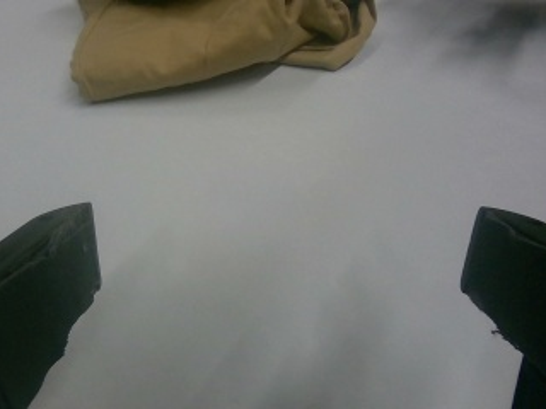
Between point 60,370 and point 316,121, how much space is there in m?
0.182

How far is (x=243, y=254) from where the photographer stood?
0.535 feet

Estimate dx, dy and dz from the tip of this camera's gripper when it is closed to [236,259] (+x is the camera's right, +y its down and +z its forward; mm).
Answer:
(-18, 18, 48)

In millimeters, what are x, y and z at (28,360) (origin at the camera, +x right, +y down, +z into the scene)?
(-42, 27, 60)

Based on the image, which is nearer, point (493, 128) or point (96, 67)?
point (96, 67)

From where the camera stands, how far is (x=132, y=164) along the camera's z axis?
0.190 metres

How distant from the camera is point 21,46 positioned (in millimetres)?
249

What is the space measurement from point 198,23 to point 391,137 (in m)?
0.143

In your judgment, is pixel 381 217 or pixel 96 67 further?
pixel 96 67

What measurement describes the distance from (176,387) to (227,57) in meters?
0.178

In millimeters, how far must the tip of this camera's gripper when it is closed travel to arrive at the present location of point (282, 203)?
71

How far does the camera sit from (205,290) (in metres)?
0.150

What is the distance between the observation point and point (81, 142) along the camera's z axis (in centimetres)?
19.6

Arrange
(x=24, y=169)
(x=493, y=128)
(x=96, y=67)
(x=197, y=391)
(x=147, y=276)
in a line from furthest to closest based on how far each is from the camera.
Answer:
(x=493, y=128), (x=96, y=67), (x=24, y=169), (x=147, y=276), (x=197, y=391)

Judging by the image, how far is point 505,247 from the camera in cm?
7.8

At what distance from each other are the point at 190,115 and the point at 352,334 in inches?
5.98

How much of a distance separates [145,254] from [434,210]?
14.2cm

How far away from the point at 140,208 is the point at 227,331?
73 mm

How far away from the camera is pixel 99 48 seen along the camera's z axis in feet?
0.712

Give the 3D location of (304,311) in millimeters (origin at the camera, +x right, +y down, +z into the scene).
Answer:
(12, 43, 150)

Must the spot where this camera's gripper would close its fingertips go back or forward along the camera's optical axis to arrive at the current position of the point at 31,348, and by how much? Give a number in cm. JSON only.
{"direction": "back", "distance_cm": 5.3}

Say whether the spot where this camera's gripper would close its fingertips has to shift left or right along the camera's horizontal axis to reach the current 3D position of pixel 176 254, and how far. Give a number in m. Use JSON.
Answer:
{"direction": "left", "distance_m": 0.044}

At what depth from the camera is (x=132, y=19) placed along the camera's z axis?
26.1cm

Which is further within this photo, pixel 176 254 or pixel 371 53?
pixel 371 53

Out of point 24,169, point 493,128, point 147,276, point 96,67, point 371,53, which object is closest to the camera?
point 147,276

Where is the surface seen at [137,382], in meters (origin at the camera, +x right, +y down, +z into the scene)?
(-0.048, 0.062, 0.125)

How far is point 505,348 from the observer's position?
15.1cm
